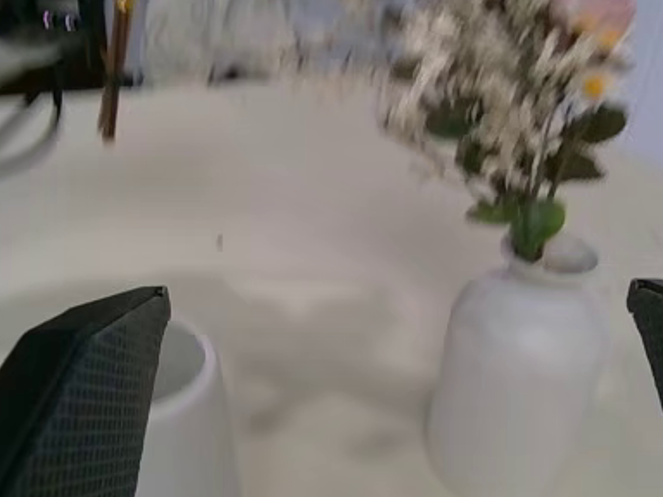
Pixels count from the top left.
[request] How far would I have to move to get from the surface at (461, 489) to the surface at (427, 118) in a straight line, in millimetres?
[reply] 201 mm
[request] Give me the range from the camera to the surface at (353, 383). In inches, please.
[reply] 16.5 in
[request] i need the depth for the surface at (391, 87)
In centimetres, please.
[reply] 26.2 cm
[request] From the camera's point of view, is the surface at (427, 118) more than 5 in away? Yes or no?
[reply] Yes
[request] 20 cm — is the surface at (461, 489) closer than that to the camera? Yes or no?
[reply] No
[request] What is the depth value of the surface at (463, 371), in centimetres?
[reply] 32.8 cm
